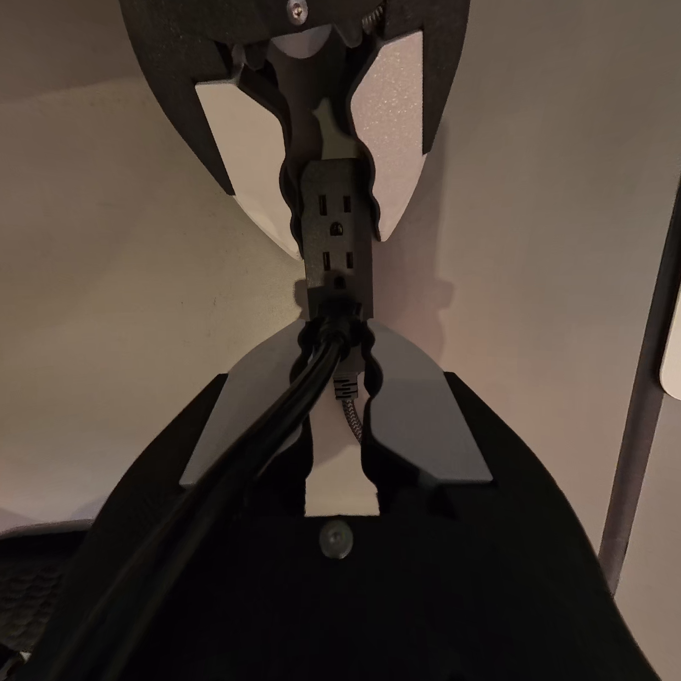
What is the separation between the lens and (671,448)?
0.22 m

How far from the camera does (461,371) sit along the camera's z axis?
0.672ft

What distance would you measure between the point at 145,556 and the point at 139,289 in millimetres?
182

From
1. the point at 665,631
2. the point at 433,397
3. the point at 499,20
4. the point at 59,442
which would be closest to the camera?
the point at 433,397

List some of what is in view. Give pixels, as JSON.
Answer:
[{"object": "grey braided cable", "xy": [350, 413]}, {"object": "thick black power cord", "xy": [280, 416]}]

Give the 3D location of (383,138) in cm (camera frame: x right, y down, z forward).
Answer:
(1.7, -8.1, 11.4)

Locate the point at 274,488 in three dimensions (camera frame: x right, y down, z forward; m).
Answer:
(-0.016, 0.036, 0.070)

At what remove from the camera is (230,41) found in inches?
3.23

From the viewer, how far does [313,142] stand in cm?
16.2

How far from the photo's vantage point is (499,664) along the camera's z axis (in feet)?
0.12

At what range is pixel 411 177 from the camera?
0.13 meters

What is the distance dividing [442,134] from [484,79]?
0.03m

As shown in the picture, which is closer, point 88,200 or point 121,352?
point 88,200

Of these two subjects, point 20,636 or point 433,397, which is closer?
point 433,397

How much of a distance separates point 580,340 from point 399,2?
8.33 inches

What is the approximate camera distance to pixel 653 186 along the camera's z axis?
16.9 cm

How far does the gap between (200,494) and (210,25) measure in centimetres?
12.2

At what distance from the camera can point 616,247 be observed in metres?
0.18
